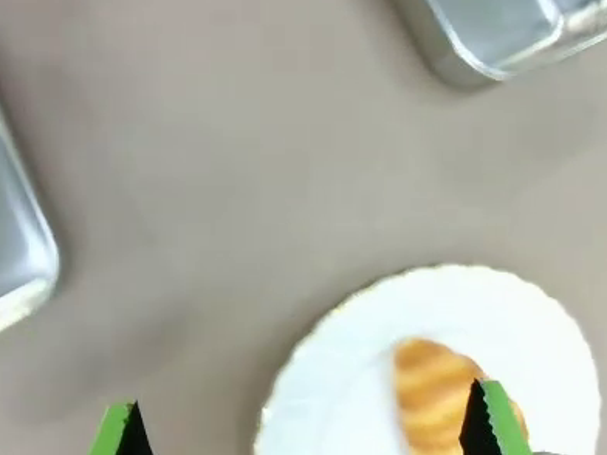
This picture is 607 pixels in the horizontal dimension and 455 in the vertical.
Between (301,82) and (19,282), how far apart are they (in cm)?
18.7

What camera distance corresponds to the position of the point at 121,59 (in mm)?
284

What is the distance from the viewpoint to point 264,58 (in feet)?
0.97

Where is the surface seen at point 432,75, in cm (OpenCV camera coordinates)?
(7.5, -8.9, 31.0)

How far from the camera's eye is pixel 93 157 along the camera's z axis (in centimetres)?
28.0

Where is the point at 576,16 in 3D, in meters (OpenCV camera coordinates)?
(0.170, -0.134, 0.305)

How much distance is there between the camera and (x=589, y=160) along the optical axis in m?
0.33

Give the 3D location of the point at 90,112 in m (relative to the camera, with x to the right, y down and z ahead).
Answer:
(-0.113, -0.063, 0.280)

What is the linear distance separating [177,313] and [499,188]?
7.71 inches

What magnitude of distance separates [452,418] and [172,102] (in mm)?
226

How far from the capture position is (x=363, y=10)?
30.5cm

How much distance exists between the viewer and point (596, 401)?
312mm

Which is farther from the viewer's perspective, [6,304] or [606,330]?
[606,330]

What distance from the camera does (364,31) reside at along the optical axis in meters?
0.30

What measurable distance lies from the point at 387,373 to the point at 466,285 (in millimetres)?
65

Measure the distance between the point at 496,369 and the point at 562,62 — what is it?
199 mm

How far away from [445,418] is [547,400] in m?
0.07

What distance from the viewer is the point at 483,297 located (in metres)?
0.30

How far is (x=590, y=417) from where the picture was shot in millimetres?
310
